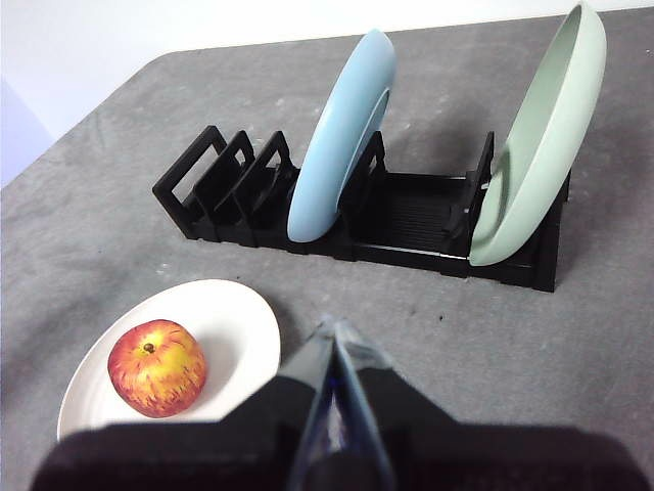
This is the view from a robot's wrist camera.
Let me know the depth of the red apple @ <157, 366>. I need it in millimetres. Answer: 346 mm
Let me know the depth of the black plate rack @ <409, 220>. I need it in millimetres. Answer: 465 mm
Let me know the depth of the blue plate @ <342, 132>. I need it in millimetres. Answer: 330 mm
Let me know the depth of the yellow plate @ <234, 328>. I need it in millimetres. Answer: 426 mm
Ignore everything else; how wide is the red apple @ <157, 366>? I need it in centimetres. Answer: 7.9 cm
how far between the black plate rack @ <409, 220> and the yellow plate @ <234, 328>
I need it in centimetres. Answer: 20.1 cm
